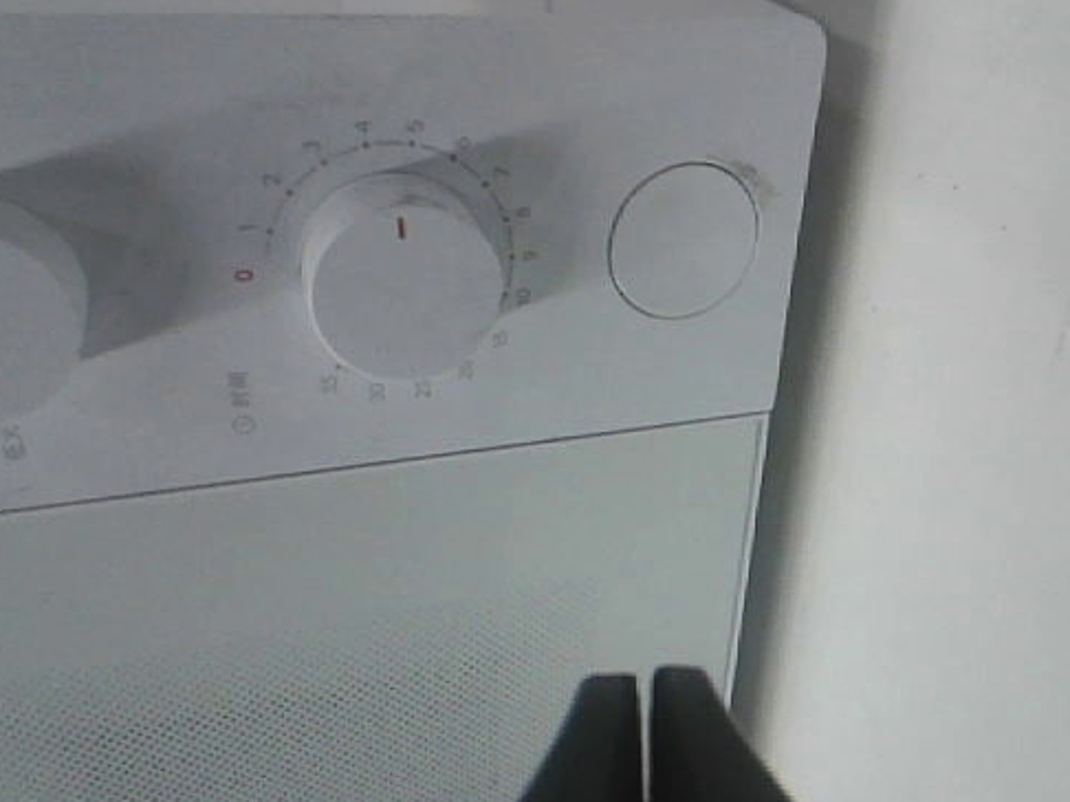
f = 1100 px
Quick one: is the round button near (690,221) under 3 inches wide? Yep
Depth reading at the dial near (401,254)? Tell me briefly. Looks like 8.0 inches.
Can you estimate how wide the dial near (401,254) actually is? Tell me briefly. Looks like 1.5 inches.
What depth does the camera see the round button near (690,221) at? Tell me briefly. Estimated at 9.3 inches.
